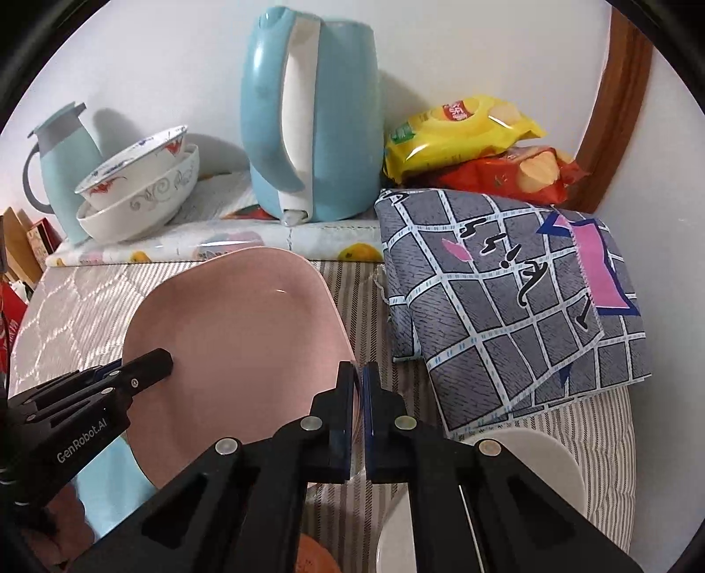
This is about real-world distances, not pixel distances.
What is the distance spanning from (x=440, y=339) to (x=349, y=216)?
16.3 centimetres

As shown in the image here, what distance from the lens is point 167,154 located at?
21.9cm

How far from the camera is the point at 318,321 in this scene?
15.9cm

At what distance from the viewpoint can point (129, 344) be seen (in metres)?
0.127

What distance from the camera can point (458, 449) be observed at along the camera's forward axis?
67 mm

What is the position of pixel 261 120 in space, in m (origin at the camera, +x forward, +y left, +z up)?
(0.131, 0.059, 0.109)

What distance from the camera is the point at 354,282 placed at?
0.761ft

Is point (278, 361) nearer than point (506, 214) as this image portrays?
Yes

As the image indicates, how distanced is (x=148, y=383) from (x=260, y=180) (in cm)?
20.8

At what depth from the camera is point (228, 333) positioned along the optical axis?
0.163 metres

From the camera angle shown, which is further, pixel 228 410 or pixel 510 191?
pixel 510 191

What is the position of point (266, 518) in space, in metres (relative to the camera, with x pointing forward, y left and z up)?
(0.042, 0.020, -0.047)

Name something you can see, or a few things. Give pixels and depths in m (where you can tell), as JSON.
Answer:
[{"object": "folded grey patterned cloth", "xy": [520, 304], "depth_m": 0.178}, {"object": "white plate", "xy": [552, 462], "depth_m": 0.102}, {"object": "pale blue jug", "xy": [66, 163]}, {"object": "light blue kettle", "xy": [309, 119], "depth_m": 0.176}]

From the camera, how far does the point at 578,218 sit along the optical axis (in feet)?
0.683

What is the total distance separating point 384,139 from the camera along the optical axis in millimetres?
258

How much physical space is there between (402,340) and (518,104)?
1.223ft

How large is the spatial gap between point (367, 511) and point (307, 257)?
0.202 metres

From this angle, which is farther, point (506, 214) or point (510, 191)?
point (510, 191)
